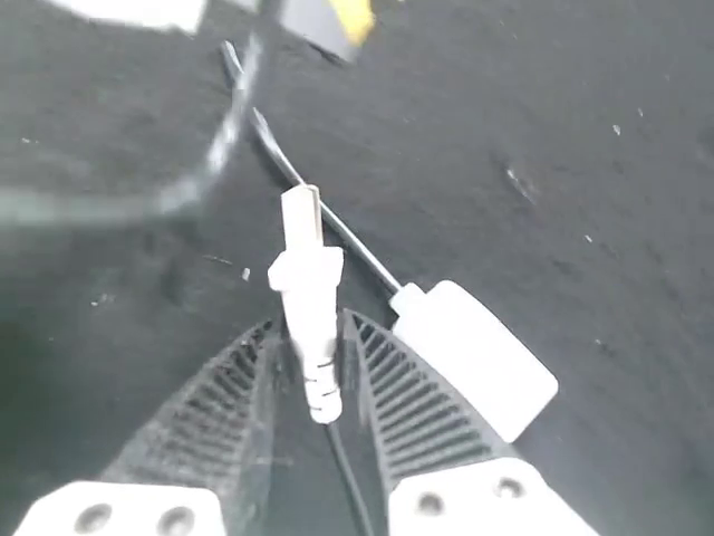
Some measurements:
Prompt: distance camera the white plug at (305, 274)
(A) 5 inches
(B) 10 inches
Response: A

Prompt: Which one is closer up, the block at (476, 360) or pixel (302, 102)?
(A) the block at (476, 360)
(B) pixel (302, 102)
Response: A

Prompt: If you measured straight from pixel (337, 77) to the block at (476, 360) with a ruler, what would you get?
(A) 47 inches
(B) 11 inches
(C) 5 inches
(D) 23 inches
Response: C

